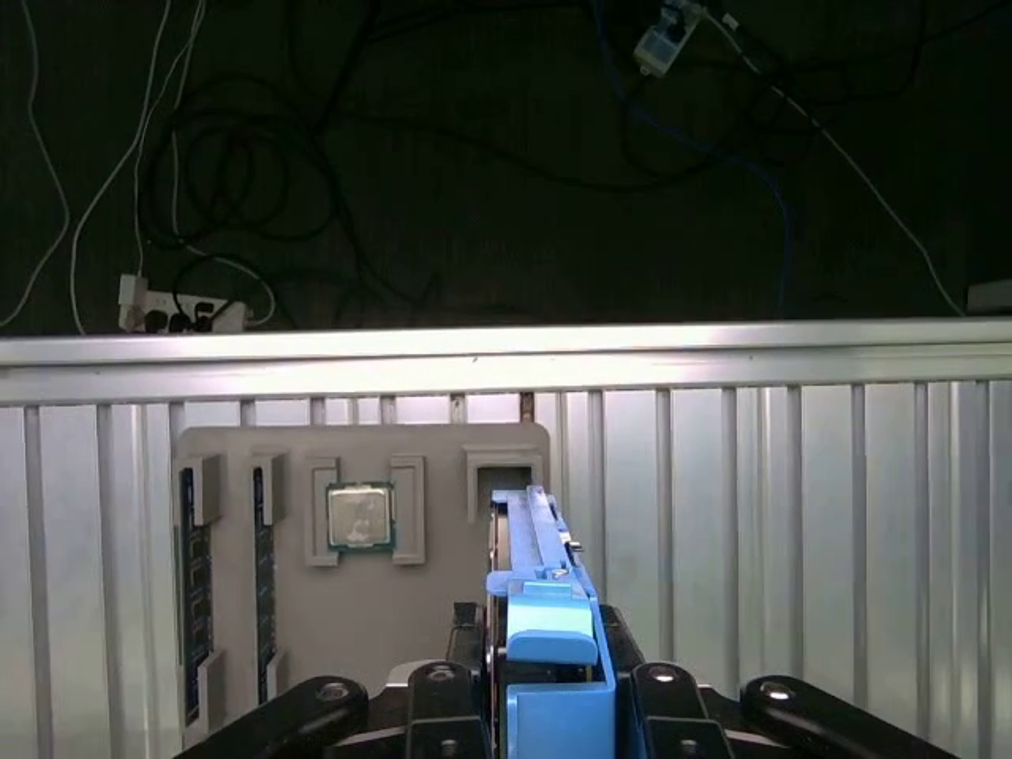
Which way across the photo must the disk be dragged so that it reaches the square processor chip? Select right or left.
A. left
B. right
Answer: A
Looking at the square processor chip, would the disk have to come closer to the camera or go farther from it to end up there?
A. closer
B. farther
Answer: B
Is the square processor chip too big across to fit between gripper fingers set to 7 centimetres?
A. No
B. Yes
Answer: A
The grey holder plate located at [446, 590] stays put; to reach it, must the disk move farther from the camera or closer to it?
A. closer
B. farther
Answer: B
